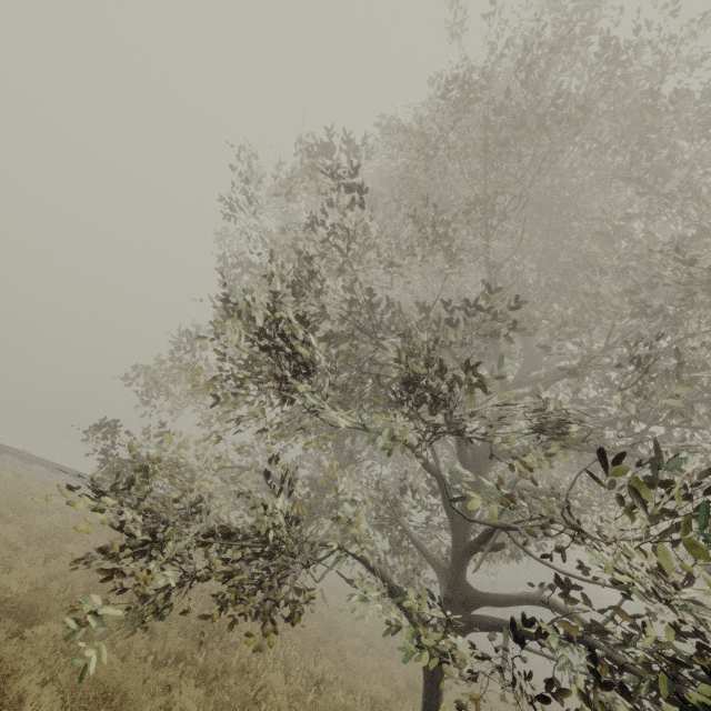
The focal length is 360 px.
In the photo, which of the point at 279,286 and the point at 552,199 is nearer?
the point at 279,286

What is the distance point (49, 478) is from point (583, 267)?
2219cm

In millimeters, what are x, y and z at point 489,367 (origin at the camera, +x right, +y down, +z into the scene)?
(3524, 307, 9359)

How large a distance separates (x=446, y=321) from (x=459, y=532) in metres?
3.84

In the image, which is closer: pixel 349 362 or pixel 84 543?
pixel 349 362

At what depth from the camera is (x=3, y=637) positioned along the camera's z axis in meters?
4.42

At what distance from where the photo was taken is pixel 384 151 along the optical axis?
11.7 metres

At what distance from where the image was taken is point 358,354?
6250mm

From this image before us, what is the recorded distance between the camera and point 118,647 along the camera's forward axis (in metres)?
5.67

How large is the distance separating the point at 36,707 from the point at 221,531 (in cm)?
242

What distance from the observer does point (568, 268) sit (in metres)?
8.70

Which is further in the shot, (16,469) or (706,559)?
(16,469)

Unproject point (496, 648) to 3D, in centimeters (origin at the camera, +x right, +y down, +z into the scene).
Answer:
(144, 301, 365)

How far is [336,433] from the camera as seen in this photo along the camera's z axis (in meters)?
10.7

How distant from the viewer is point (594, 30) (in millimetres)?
6922

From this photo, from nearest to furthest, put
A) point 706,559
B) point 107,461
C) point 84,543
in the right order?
point 706,559, point 107,461, point 84,543

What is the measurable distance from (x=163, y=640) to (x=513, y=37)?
14.8 metres

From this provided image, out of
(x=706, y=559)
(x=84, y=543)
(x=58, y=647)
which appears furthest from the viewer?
(x=84, y=543)

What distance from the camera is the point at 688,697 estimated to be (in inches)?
103

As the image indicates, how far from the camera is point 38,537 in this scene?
870cm
